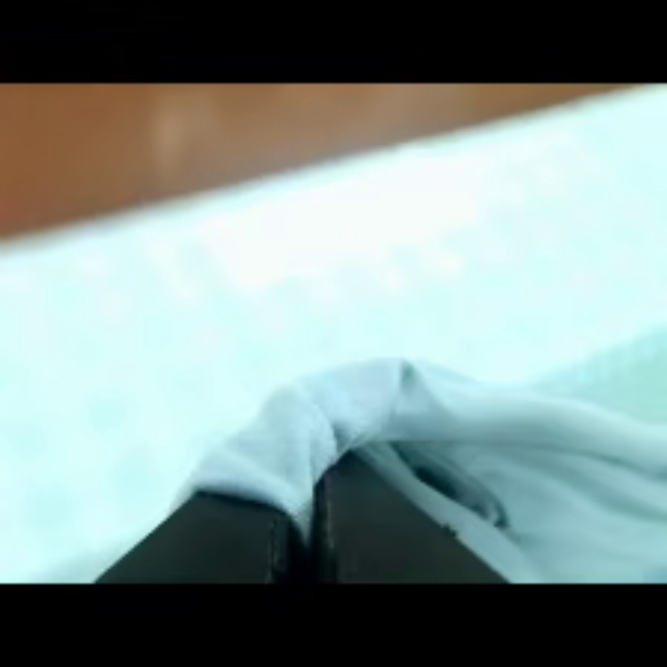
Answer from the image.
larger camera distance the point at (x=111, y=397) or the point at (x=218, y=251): the point at (x=218, y=251)
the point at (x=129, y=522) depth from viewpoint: 616 mm
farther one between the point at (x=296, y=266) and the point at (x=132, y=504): the point at (x=296, y=266)
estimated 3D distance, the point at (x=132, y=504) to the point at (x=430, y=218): 475 mm
